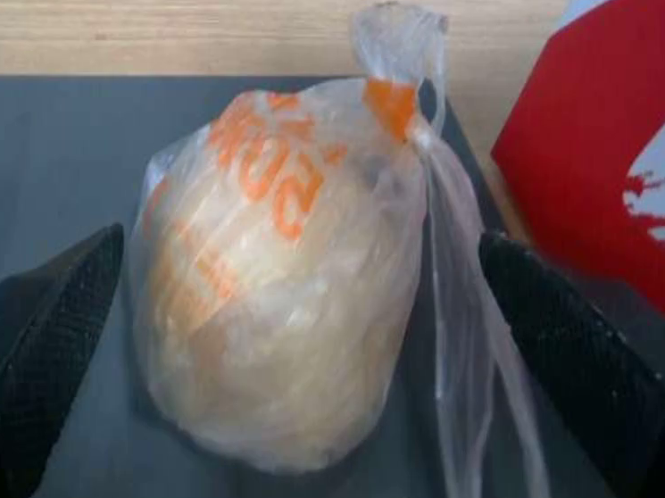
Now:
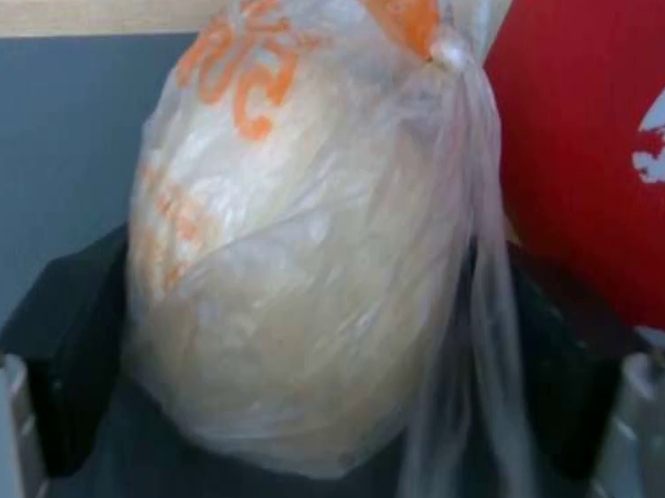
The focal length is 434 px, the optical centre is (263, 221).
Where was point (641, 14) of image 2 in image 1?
[629, 90]
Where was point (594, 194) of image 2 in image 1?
[595, 222]
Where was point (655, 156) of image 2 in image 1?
[638, 195]
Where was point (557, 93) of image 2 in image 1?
[568, 142]
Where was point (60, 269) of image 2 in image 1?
on the gripper
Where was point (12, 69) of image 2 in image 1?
[124, 101]
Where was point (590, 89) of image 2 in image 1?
[593, 142]
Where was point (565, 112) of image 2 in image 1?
[574, 157]
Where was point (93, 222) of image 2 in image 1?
hidden
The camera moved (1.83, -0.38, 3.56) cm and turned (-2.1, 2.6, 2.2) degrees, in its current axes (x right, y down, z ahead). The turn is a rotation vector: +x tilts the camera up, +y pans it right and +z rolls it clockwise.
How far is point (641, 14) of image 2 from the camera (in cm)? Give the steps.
Match in image 1: (629, 90)
Lens distortion: small, but non-square pixels can throw off triangulation
Depth by eye ≈ 9.2 cm
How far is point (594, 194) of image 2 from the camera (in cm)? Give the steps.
Match in image 1: (595, 222)
Lens distortion: small
Without the rotation = (595, 222) rotated by (2.1, -2.6, -2.2) degrees = (565, 194)
Parallax in x = 565 − 594 = -29 px
Pixels from centre = 565 − 263 = 302 px
Depth = (focal length × move right − pixels from centre × move ahead) / parallax = (434 × 1.83 − 302 × 3.56) / (-29) = (794.22 − 1075.12) / (-29) = -280.9 / (-29) = 9.7 cm
